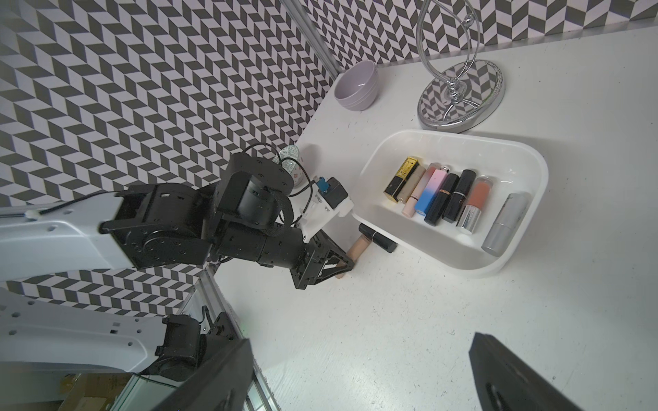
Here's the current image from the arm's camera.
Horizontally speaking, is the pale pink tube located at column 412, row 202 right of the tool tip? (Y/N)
Y
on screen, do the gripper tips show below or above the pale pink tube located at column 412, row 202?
below
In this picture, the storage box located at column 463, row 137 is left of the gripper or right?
right
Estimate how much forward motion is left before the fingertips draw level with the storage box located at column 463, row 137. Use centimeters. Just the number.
26.1
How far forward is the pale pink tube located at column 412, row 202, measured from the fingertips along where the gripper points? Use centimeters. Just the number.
27.5
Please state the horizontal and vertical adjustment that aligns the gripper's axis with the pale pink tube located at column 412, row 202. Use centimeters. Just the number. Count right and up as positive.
(10.1, -5.9)
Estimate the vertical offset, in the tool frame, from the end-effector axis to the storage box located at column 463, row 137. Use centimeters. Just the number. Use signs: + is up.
3.8
